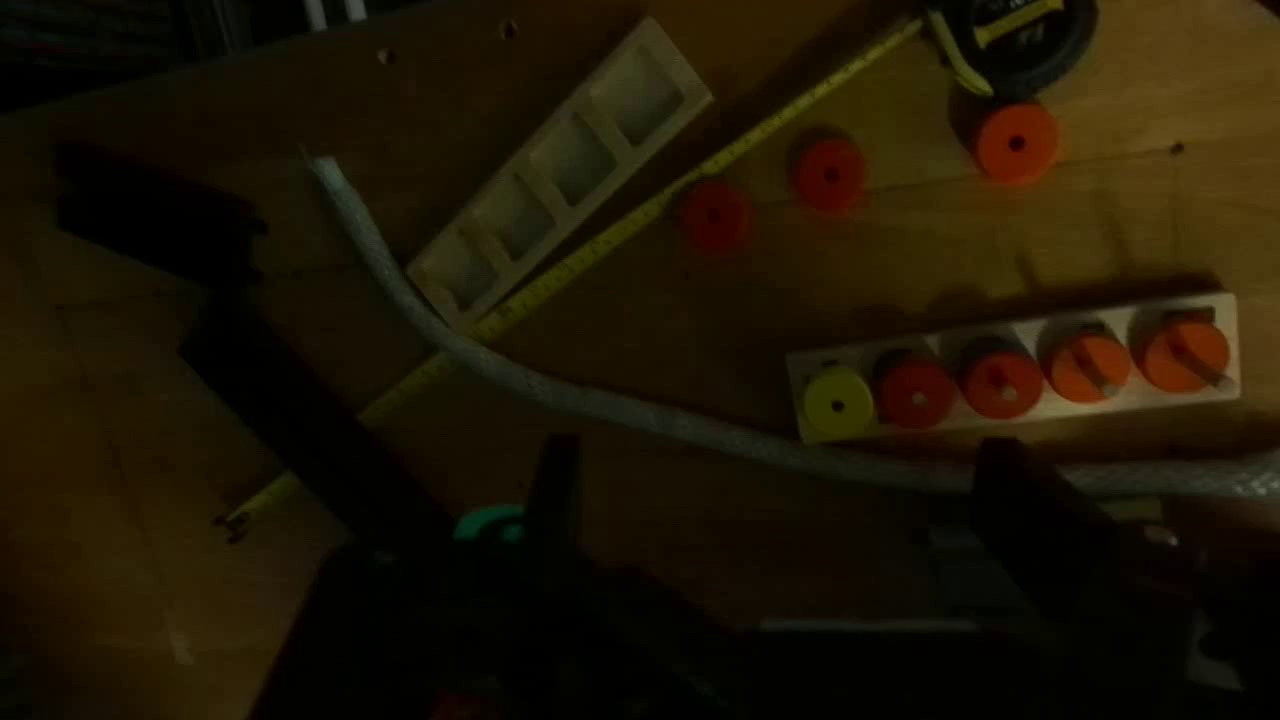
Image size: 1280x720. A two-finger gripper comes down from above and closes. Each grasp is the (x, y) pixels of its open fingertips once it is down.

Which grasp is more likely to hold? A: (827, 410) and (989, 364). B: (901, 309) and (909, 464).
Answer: B

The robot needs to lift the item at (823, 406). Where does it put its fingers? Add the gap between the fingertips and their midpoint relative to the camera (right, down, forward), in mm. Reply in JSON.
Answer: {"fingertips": [[814, 441], [939, 340]], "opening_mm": 87, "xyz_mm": [128, 16, 404]}

